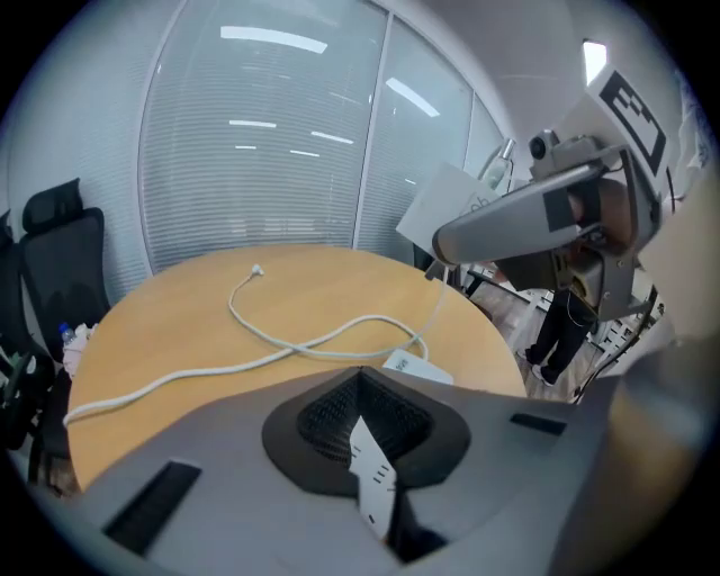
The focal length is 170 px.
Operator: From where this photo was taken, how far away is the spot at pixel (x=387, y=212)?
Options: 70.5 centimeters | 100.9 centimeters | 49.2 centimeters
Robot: 100.9 centimeters
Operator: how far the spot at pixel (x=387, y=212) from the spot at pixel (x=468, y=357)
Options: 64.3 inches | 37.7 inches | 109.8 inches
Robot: 37.7 inches
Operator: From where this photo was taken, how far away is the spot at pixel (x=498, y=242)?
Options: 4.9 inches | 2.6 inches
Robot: 2.6 inches
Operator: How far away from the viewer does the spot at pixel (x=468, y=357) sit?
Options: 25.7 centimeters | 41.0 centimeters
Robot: 25.7 centimeters
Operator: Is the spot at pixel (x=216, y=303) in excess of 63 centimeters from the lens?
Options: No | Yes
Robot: No
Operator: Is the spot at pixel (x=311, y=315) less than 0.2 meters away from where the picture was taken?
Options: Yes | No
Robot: No
